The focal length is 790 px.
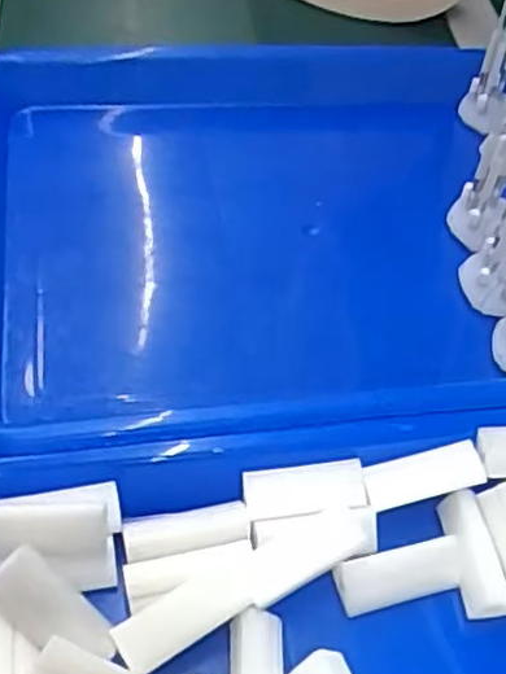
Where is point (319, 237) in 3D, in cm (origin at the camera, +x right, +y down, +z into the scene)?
(3.4, -5.0, 39.7)

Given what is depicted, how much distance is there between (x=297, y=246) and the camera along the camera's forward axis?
0.39 metres

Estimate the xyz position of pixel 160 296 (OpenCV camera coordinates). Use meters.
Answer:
(-0.043, -0.019, 0.372)

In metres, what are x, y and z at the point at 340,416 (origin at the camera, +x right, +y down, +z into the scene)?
(0.034, 0.031, 0.306)

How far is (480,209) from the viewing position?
0.39m

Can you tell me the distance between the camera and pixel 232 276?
1.248ft

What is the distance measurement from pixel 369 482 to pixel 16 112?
0.28 meters

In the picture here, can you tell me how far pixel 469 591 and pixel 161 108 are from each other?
1.008ft

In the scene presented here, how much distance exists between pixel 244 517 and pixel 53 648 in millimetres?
79

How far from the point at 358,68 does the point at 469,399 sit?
23.1 cm

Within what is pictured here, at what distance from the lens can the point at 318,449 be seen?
30.1cm

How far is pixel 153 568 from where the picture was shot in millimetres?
272

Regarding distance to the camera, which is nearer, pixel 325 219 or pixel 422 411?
pixel 422 411

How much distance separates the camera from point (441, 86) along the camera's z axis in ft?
1.53

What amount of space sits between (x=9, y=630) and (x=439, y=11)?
0.47 metres

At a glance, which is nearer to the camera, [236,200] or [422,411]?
[422,411]

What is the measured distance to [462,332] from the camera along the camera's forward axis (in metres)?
0.37

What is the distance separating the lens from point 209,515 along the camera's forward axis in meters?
0.29

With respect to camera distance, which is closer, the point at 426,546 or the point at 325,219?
the point at 426,546

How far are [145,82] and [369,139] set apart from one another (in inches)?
5.36

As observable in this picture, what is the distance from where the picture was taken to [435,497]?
0.977 feet

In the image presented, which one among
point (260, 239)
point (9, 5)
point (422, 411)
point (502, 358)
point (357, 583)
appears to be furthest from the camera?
point (9, 5)

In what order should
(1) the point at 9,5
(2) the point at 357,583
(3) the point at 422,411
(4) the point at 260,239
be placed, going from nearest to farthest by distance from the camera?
(2) the point at 357,583, (3) the point at 422,411, (4) the point at 260,239, (1) the point at 9,5
